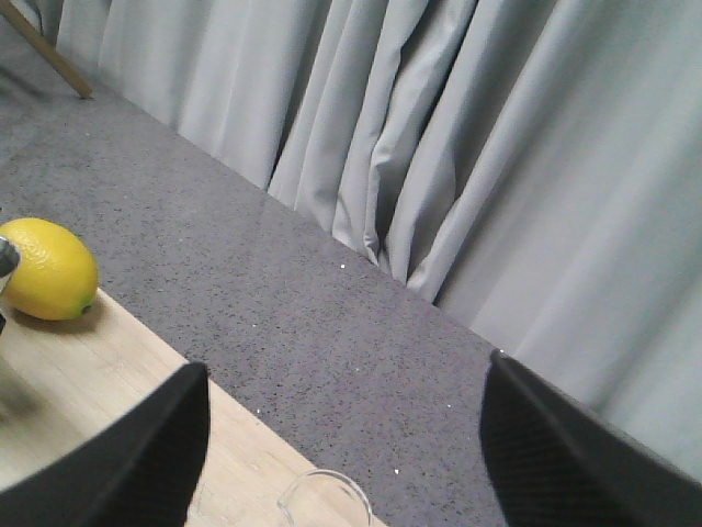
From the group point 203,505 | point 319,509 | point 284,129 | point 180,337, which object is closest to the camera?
point 203,505

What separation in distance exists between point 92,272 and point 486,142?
412 mm

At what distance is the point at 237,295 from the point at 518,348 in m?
0.331

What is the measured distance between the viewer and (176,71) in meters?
0.811

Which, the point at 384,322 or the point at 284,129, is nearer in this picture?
the point at 384,322

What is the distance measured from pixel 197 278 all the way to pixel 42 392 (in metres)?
0.206

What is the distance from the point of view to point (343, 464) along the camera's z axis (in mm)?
413

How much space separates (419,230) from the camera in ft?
2.136

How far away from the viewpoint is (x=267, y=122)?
28.97 inches

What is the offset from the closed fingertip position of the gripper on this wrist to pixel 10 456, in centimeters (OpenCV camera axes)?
(-19.9, 8.6, 19.4)

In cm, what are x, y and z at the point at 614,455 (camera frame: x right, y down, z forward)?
(3.7, 2.9, 7.7)

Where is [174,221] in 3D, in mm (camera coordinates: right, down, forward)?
(-207, -35, 619)

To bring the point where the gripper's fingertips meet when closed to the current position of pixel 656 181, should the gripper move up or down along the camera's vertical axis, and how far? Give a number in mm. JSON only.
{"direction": "up", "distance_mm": 98}

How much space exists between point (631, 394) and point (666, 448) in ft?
0.203

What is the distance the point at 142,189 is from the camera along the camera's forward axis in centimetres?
65.2

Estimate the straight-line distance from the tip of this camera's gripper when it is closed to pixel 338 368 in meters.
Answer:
0.397

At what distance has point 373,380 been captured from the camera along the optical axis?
0.508 m

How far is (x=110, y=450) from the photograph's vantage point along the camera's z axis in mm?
78

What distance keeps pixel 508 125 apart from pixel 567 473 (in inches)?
20.80

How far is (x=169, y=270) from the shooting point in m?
0.539

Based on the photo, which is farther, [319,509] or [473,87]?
[473,87]

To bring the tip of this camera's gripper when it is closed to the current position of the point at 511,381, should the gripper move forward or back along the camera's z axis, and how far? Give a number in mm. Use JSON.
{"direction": "back", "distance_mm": 17}

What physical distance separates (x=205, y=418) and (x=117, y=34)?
881mm

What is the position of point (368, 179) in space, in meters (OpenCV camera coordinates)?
(0.016, -0.088, 0.657)

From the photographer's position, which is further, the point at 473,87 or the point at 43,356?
the point at 473,87

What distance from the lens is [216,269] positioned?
56.8 cm

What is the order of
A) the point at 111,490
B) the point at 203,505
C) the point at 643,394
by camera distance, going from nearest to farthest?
the point at 111,490 → the point at 203,505 → the point at 643,394
